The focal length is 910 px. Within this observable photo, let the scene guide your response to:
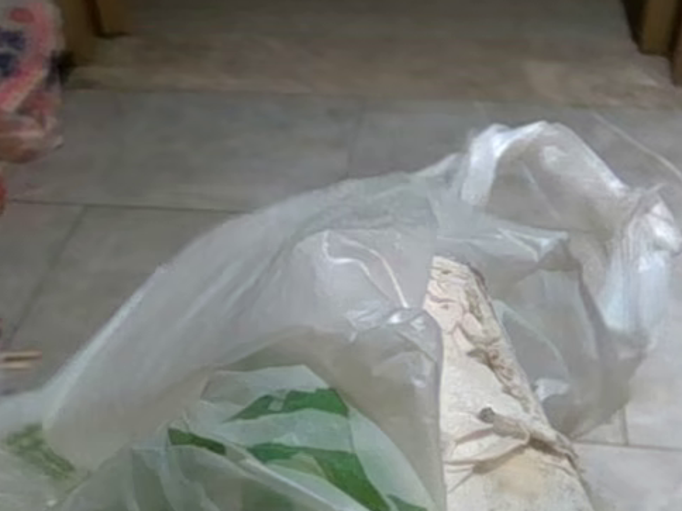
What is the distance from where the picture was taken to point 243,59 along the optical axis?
1833 millimetres

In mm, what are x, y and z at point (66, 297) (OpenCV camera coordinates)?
(-392, 61, 1288)

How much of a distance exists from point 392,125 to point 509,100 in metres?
0.224

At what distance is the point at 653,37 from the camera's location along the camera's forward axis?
1759 millimetres

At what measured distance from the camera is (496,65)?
176.8cm

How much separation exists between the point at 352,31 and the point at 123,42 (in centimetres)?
47.3

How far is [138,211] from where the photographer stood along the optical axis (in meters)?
1.449

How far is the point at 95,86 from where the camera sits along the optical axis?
177.2 centimetres

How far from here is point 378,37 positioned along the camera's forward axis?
188.6 cm

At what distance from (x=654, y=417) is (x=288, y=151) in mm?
766

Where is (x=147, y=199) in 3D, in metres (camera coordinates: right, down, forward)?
(-0.313, -0.088, 1.470)

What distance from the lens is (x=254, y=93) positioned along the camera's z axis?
172.8 cm

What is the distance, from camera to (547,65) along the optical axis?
1.759 m

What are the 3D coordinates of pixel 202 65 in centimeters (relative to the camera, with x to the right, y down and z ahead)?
(-27.4, -36.9, 181.8)

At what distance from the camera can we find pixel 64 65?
1807mm
